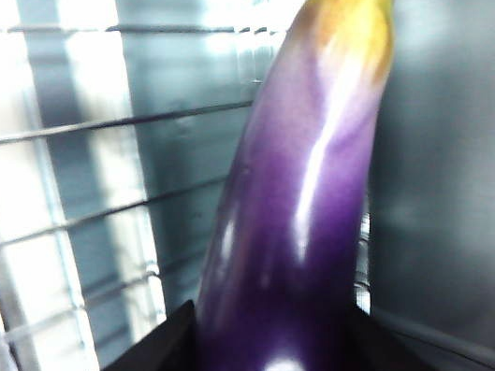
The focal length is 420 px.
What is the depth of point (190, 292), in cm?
23.0
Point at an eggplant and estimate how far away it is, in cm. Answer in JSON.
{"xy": [293, 269], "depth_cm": 8.9}
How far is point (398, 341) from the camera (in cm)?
9.3
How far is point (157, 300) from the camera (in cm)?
21.6
